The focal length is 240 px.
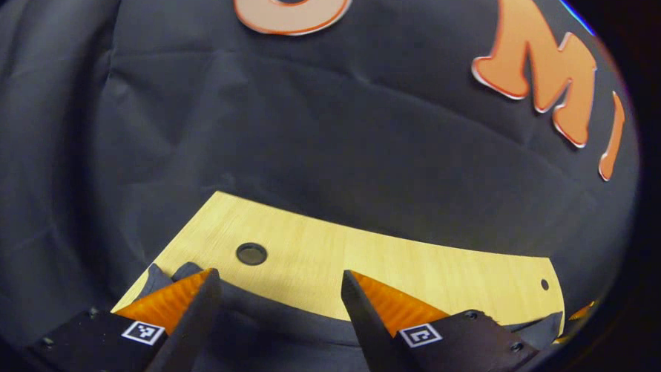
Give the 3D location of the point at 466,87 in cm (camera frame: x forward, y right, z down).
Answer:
(34.1, 25.4, -19.0)

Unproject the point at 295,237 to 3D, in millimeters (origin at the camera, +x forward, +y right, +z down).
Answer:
(476, -69, 120)

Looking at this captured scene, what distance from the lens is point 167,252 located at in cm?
33.6

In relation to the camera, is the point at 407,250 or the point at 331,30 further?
the point at 407,250

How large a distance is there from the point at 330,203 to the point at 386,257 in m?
0.189

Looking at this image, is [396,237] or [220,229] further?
[396,237]

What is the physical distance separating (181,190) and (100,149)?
292 mm

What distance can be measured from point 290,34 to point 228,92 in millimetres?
205

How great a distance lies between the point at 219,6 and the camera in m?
0.323

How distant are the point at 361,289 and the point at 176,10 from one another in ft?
2.120

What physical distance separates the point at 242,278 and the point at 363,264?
0.766 feet

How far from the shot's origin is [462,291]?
0.422m

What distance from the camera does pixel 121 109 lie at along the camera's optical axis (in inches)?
16.35

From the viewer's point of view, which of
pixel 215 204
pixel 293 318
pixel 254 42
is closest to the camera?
pixel 293 318

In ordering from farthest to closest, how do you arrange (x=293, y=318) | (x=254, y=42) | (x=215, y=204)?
(x=215, y=204)
(x=254, y=42)
(x=293, y=318)

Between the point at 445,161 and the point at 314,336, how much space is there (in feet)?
1.339

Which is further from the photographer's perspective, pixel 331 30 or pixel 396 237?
pixel 396 237

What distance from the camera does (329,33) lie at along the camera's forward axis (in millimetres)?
353

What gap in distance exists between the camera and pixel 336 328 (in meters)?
0.311

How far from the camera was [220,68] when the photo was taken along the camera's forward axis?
0.423m

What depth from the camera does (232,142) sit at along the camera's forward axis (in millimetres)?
523

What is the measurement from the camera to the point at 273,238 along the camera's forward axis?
0.455m

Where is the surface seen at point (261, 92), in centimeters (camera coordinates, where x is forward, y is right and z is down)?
(44.3, -13.7, -22.2)
